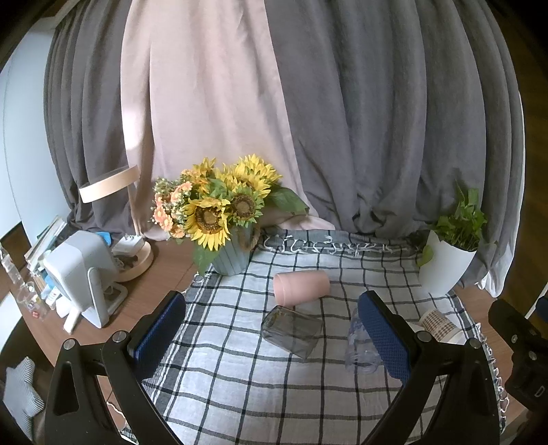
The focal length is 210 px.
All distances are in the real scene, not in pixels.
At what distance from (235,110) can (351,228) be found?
445 millimetres

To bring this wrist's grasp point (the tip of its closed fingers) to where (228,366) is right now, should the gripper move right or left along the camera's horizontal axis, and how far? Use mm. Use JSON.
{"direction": "left", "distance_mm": 74}

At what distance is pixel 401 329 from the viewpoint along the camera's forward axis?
0.07 metres

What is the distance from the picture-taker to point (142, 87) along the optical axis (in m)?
0.41

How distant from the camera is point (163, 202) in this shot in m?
0.35

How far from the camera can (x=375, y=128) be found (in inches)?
15.94

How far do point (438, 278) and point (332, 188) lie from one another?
0.35m

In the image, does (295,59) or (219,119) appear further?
(219,119)

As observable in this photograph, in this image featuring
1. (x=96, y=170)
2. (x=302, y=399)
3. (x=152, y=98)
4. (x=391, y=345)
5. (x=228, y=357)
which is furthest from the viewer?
(x=96, y=170)

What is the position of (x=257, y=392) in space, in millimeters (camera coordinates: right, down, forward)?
(-22, 256, 264)

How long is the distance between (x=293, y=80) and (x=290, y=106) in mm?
75

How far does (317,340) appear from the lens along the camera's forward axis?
1.127 ft

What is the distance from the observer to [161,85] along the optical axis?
38.9cm

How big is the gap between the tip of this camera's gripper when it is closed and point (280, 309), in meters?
0.25

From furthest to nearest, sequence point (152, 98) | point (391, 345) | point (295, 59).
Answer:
1. point (152, 98)
2. point (295, 59)
3. point (391, 345)

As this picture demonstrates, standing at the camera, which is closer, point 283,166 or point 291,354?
point 291,354

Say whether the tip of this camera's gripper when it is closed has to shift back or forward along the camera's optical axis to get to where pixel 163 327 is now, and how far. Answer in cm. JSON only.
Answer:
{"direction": "back", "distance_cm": 5.1}

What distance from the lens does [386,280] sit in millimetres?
466

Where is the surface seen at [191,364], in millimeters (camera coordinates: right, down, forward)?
(-142, 236, 300)

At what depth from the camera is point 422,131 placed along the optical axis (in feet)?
1.11

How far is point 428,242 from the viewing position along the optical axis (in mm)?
400

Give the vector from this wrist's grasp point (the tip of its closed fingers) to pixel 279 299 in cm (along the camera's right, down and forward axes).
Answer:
(1.8, 10.1, 27.7)

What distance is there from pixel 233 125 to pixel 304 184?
26.3 centimetres

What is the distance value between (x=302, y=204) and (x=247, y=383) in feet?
1.31

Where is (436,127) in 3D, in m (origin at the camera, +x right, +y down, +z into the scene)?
(0.413, -0.261, 0.354)

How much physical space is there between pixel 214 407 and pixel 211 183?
379 millimetres
